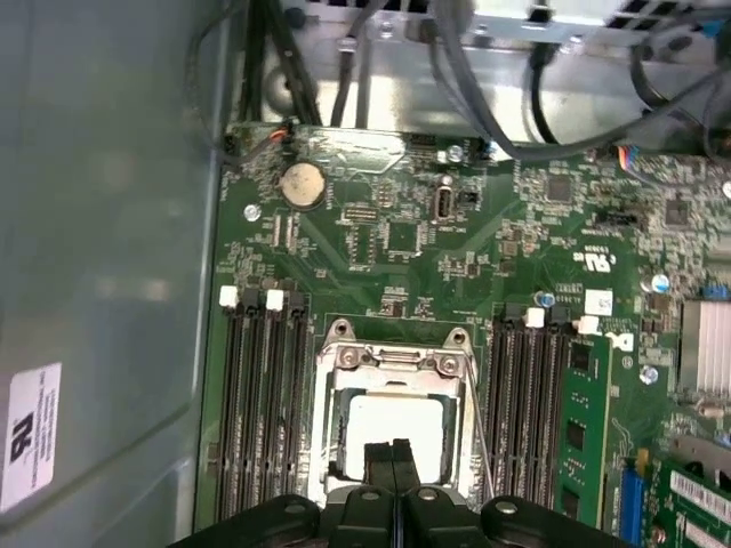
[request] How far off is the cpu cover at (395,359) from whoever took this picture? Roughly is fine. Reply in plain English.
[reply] Maybe 21 centimetres.
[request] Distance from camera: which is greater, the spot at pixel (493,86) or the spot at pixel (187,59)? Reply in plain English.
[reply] My answer is the spot at pixel (493,86).
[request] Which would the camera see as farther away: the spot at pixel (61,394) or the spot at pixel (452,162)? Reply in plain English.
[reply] The spot at pixel (452,162), it's more distant.
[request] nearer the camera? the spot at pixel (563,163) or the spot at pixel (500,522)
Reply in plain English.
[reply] the spot at pixel (500,522)
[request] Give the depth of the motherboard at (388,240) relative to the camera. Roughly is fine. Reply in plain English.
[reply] Roughly 22 centimetres from the viewpoint.
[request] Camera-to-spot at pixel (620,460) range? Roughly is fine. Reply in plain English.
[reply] It's roughly 21 centimetres from the lens.
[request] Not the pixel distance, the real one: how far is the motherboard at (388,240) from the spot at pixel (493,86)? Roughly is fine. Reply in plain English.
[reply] Around 10 centimetres.
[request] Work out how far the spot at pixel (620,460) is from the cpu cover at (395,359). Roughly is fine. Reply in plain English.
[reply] I'd say 12 centimetres.
